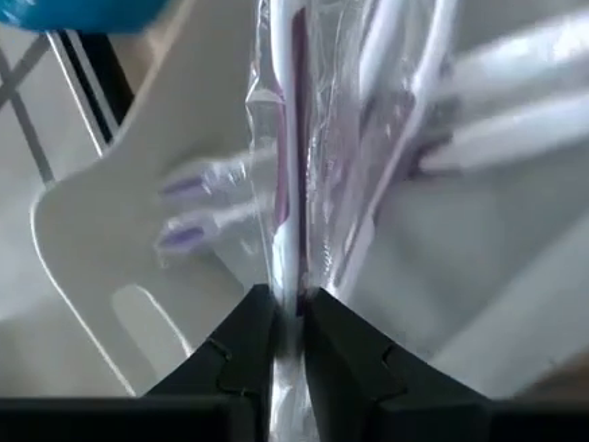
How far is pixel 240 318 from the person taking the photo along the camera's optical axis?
8.4cm

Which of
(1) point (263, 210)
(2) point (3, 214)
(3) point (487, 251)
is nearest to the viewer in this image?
(3) point (487, 251)

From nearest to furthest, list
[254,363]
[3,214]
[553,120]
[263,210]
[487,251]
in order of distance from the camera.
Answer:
1. [254,363]
2. [553,120]
3. [487,251]
4. [263,210]
5. [3,214]

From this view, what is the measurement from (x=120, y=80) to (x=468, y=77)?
177mm

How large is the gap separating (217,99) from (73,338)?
184.2 centimetres

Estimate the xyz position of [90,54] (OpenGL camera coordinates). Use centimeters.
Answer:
(-10.7, 8.7, -22.1)

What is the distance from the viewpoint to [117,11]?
0.647ft

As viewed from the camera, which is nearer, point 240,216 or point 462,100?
point 462,100

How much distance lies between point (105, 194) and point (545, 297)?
164 mm

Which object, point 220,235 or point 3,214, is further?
point 3,214

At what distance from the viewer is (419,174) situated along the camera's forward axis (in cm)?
15.0

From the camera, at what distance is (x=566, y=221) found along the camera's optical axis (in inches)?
5.76

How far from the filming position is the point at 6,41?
161.5cm

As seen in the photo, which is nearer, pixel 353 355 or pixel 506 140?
pixel 353 355

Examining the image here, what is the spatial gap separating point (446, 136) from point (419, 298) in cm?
6.4

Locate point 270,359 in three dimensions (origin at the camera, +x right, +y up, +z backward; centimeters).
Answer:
(-0.4, -2.3, -7.2)

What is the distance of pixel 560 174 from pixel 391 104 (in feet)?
0.188

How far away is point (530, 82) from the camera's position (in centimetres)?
13.2

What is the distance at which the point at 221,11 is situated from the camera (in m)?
0.149

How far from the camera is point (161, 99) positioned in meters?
0.162

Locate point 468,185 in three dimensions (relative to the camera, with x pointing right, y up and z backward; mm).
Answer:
(60, 12, -157)

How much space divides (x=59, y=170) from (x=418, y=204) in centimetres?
169.4

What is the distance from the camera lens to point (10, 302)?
191.6 centimetres
